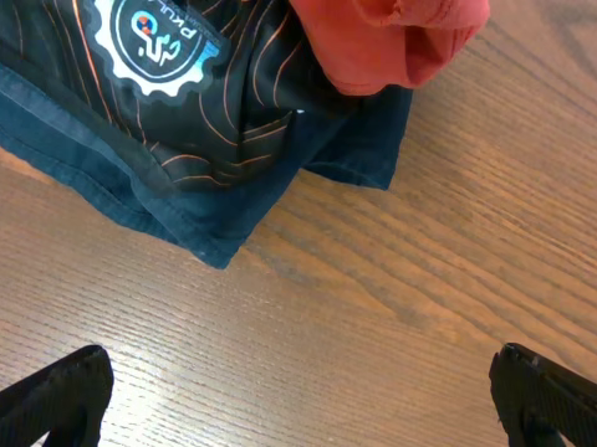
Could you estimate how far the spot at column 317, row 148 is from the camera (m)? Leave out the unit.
0.222

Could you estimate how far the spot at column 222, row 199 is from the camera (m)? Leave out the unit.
0.215

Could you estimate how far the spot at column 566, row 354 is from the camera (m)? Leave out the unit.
0.278

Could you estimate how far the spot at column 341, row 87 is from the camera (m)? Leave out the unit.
0.182

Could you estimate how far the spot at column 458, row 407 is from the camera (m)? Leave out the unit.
0.263

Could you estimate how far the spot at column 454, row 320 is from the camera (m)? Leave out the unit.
0.265

